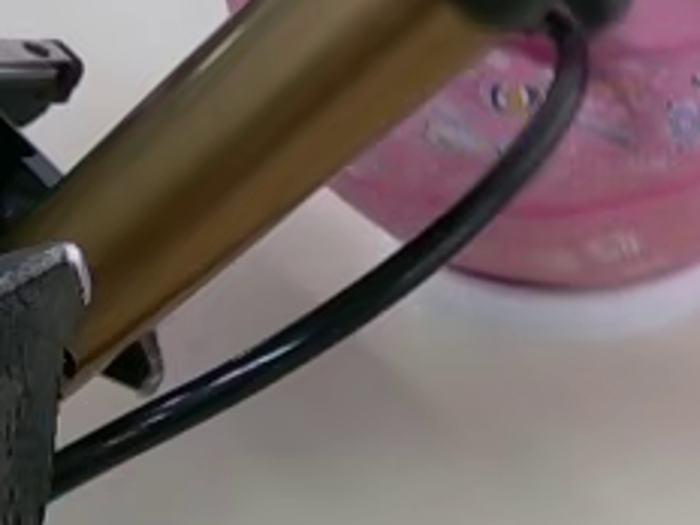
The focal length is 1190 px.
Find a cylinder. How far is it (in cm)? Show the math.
Pixel: (354, 34)
Endpoints: (172, 77), (288, 212)
Size in pixels = √((288 − 172)² + (212 − 77)²) = 178 px
Real size ≈ 2.9 cm
Distance from the camera = focal length × real size ÷ size in pixels = 1190 × 2.9 ÷ 178 = 19.4 cm
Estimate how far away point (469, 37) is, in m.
0.177
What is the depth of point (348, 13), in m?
0.178
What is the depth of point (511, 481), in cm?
29.2
